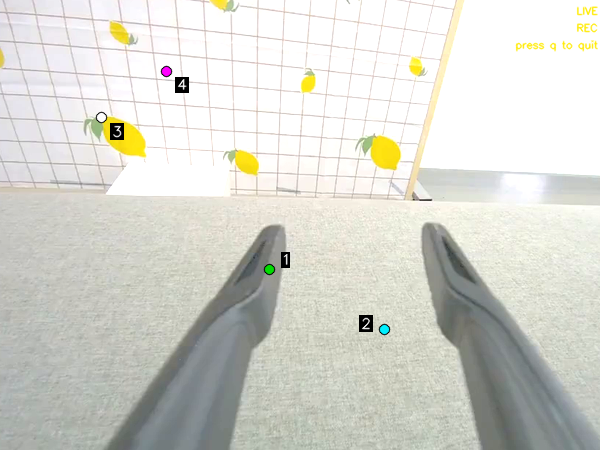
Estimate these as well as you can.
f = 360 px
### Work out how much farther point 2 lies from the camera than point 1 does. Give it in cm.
13.7

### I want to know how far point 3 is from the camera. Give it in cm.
76.8

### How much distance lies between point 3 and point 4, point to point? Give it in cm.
17.4

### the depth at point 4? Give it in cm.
71.9

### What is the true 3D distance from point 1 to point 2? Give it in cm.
16.0

